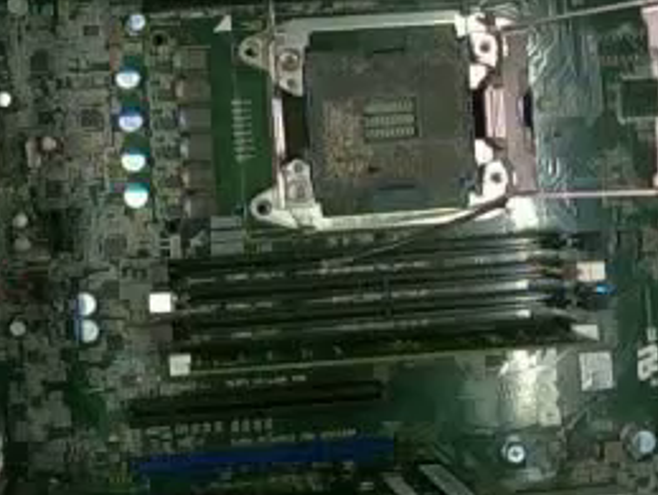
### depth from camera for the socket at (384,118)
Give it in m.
0.364 m.

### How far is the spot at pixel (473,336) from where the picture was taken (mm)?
376 mm.

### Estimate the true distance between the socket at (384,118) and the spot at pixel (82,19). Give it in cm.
11.3 cm.

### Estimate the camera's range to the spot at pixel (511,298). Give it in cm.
37.7 cm.

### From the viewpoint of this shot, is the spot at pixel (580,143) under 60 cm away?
Yes.

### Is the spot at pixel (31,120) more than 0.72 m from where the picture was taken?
No.

